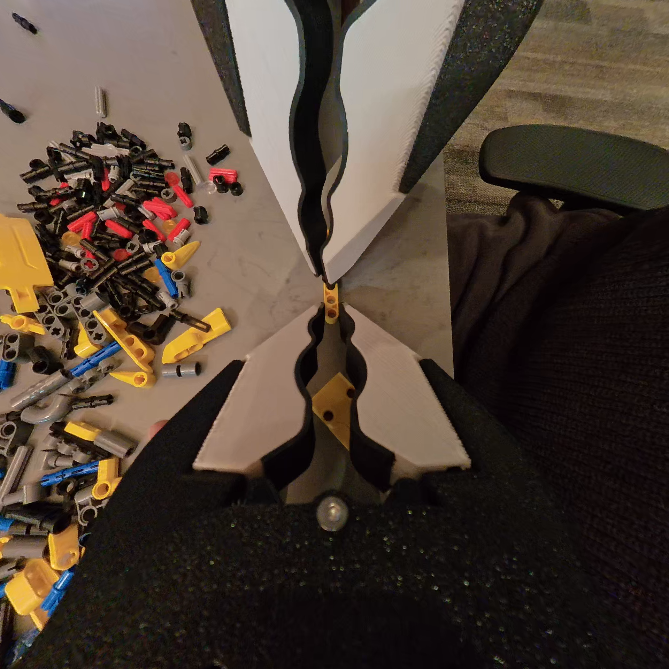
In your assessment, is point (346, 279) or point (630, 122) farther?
point (630, 122)

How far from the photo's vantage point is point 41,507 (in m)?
0.12

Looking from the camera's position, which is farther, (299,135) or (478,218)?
(478,218)

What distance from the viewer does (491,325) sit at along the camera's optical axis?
27.0 centimetres

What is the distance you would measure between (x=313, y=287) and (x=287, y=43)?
0.332ft

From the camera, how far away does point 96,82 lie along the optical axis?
19.3cm

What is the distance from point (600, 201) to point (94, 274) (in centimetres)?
45.9

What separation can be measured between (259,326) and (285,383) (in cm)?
7.7

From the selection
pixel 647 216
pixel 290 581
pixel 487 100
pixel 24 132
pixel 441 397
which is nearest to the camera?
pixel 290 581

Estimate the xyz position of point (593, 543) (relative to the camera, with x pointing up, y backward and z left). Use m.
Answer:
(-0.105, -0.141, -0.131)

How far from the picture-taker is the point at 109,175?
0.17 m

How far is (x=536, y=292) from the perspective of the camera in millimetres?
250

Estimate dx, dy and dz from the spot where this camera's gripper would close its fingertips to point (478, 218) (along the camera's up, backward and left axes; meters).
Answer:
(0.124, -0.184, -0.173)

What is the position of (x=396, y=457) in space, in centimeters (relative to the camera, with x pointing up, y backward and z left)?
(-2.9, -6.6, -1.4)

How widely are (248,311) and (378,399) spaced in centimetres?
10.3

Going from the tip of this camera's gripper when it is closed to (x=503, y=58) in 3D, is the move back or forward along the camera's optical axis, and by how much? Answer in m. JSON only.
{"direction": "back", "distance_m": 0.093}

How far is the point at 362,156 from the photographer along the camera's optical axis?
0.09m

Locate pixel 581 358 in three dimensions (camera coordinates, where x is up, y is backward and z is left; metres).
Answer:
(-0.015, -0.179, -0.158)

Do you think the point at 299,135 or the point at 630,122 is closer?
the point at 299,135

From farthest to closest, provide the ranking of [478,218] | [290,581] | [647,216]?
[478,218] > [647,216] > [290,581]

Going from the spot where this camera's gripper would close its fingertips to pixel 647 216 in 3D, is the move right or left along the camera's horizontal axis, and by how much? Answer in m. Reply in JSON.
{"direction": "right", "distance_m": 0.231}

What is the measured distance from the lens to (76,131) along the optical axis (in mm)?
174

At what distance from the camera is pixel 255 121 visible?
97 millimetres

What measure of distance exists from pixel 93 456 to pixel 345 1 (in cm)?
20.9

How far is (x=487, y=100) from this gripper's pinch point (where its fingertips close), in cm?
161.1

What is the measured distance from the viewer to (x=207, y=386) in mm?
84

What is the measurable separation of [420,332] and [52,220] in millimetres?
224
